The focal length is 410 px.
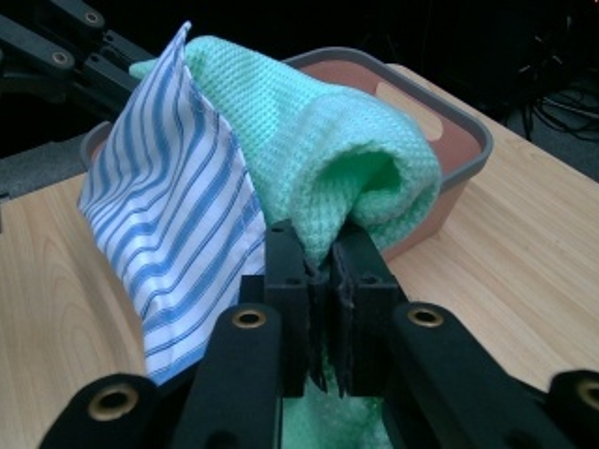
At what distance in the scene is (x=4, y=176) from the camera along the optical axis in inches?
53.81

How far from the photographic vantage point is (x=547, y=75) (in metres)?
1.63

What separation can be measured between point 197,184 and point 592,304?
1.093 ft

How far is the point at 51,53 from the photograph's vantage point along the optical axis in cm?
14.0

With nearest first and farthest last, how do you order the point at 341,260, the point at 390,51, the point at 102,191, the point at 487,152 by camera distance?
1. the point at 341,260
2. the point at 102,191
3. the point at 487,152
4. the point at 390,51

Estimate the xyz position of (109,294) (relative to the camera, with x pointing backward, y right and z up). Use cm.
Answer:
(-31.0, -14.9, -5.5)

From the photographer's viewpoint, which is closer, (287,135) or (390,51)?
(287,135)

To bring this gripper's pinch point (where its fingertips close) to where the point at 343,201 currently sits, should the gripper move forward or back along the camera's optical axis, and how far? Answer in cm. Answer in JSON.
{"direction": "back", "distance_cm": 1.8}

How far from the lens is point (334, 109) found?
9.7 centimetres

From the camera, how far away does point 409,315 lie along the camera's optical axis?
6.9cm

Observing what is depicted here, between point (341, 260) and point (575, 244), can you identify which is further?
point (575, 244)

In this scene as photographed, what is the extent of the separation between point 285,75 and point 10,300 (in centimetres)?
30.4

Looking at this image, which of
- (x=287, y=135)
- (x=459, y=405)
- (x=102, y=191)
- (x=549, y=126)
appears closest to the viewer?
(x=459, y=405)

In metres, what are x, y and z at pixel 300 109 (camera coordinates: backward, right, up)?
(-0.112, 0.000, 0.032)

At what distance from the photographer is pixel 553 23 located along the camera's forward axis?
1.44 m

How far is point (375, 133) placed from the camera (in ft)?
0.29

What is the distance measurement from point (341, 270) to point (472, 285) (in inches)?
11.09

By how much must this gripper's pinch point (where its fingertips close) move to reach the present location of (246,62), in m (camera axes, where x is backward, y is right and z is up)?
(-0.011, -0.019, 0.056)

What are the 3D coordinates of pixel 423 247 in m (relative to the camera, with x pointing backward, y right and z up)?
(-0.352, 0.105, -0.020)

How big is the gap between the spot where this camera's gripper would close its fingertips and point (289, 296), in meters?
0.04

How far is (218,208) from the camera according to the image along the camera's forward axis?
11.6cm

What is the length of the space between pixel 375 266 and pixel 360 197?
22mm

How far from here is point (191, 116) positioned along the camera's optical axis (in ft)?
0.38

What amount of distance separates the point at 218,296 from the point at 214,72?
6.7cm

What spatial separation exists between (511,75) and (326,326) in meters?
1.64

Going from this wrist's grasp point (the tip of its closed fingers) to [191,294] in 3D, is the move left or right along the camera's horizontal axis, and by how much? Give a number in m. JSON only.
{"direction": "left", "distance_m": 0.035}

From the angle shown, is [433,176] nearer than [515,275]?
Yes
